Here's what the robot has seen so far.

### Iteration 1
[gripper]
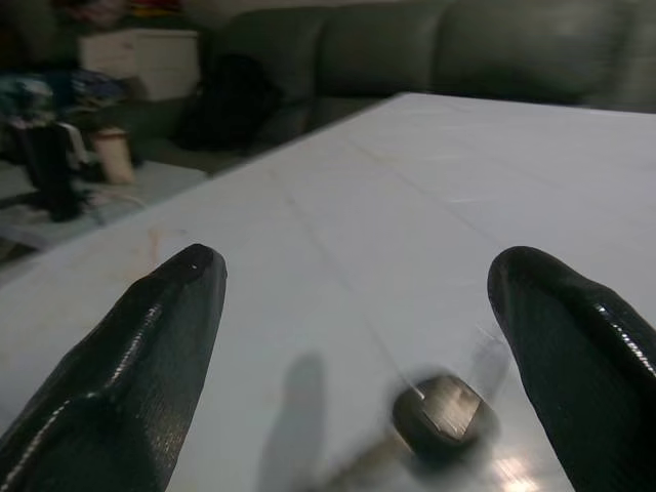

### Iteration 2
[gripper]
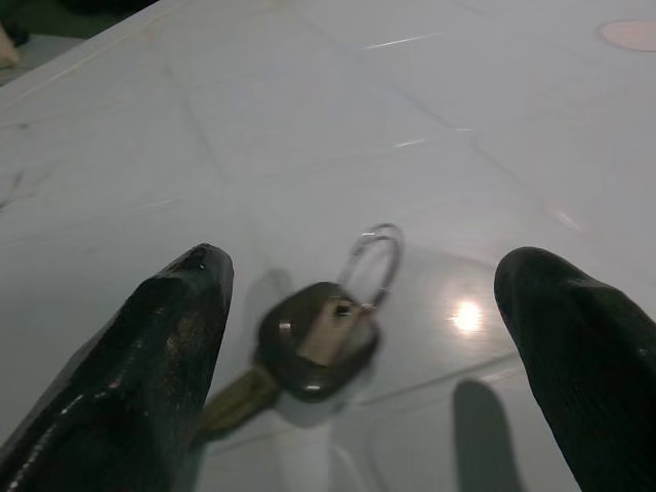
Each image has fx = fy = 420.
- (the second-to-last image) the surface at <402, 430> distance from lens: 15.9 centimeters.
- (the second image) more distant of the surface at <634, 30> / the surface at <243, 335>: The surface at <634, 30>.
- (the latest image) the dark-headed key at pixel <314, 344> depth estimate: 11.4 centimeters.
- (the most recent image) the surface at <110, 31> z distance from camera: 32.8 centimeters.
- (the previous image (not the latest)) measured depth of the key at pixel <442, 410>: 16.5 centimeters.
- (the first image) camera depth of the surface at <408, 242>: 29.3 centimeters.
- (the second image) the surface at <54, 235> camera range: 16.9 centimeters.
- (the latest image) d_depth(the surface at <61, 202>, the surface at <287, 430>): 7.6 centimeters.
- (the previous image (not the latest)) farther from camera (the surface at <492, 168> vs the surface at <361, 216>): The surface at <492, 168>.
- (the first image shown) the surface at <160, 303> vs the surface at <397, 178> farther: The surface at <397, 178>.
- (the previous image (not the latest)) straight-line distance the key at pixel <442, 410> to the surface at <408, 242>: 14.4 centimeters.
